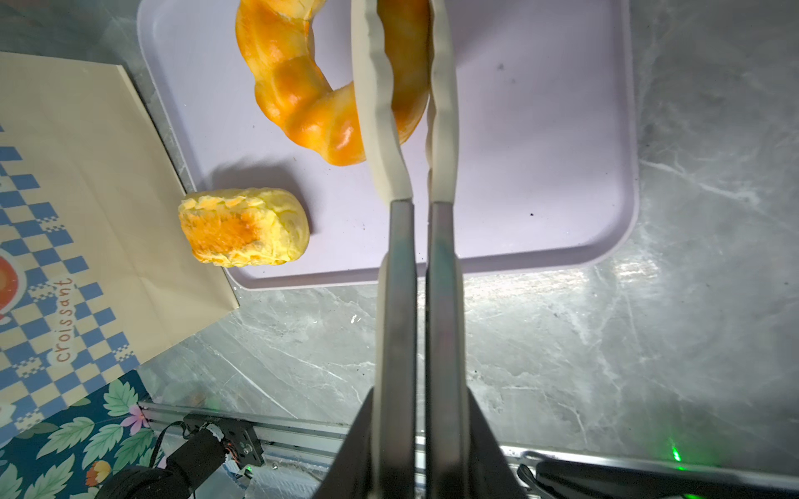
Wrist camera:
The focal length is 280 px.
1. Gripper yanks the flaky oblong loaf near (244, 226) sideways, camera view: which way does it go, left or right?
right
2. For someone being photographed and looking back at this camera, is the flaky oblong loaf near (244, 226) on their right or left?
right
3. Suppose the tray near (541, 151) gets flicked horizontally so it crosses the whole picture before leaving. Does it go left or right?
left
